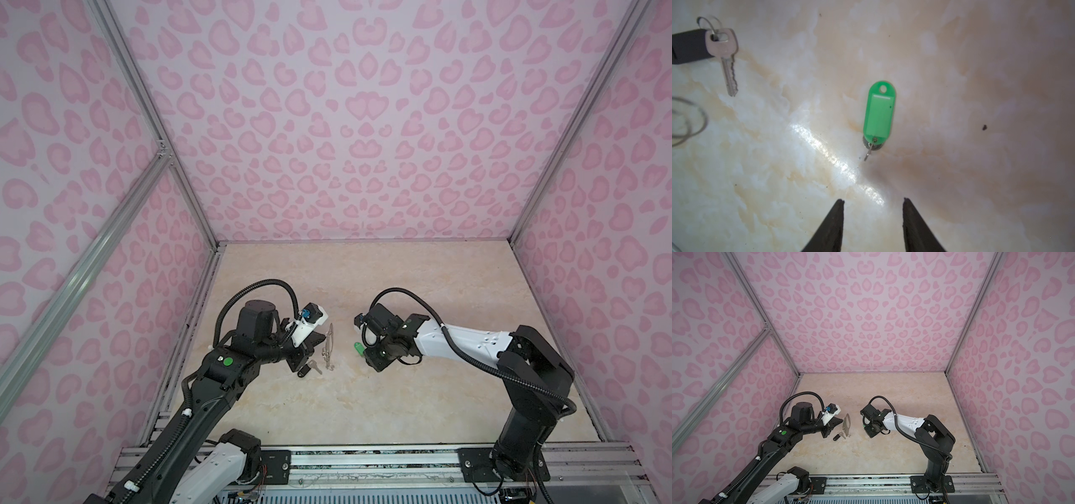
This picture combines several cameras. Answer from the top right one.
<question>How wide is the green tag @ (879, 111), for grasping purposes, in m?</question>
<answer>about 0.022 metres</answer>
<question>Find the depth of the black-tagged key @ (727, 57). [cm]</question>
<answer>about 12.4 centimetres</answer>
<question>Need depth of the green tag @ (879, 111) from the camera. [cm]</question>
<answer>about 11.6 centimetres</answer>
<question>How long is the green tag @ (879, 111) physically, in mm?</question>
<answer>about 55 millimetres</answer>
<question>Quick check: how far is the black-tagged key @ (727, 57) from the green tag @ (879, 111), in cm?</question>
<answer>about 14.1 centimetres</answer>
